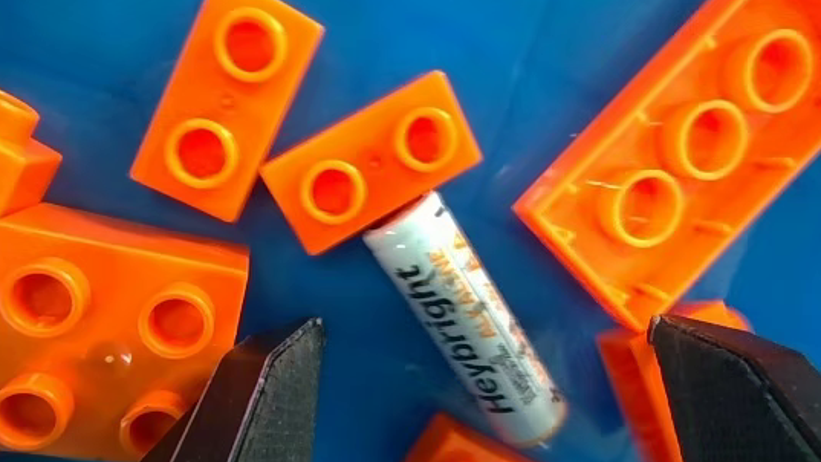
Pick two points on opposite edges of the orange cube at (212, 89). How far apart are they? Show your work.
Physical size ≈ 1.6 cm
Edges: (173, 72), (280, 120)
Size in the image = √((280 − 173)² + (120 − 72)²) = 117 px
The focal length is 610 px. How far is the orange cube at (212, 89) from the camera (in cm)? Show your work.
Distance from the camera = focal length × physical size / size in the image = 610 × 1.6 / 117 = 8.3 cm
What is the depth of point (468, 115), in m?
0.103
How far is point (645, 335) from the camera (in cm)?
11.0
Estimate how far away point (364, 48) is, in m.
0.096
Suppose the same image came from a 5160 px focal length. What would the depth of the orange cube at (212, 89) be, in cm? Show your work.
Distance from the camera = focal length × physical size / size in the image = 5160 × 1.6 / 117 = 70.6 cm
